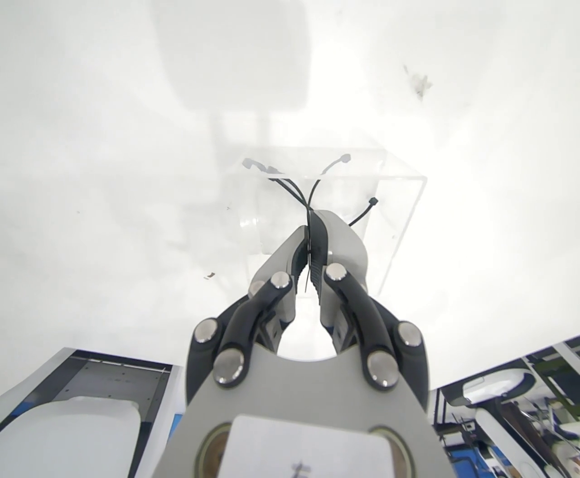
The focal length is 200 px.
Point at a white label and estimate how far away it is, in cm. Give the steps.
Pixel: (263, 447)
Opposite edges: (226, 446), (389, 446)
Apparent span = 389 - 226 = 163 px
True span ≈ 3.5 cm
Distance from the camera = focal length × true span / apparent span = 200 × 3.5 / 163 = 4.3 cm
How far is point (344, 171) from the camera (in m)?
0.135
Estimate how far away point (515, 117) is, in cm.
12.2
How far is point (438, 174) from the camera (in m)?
0.141
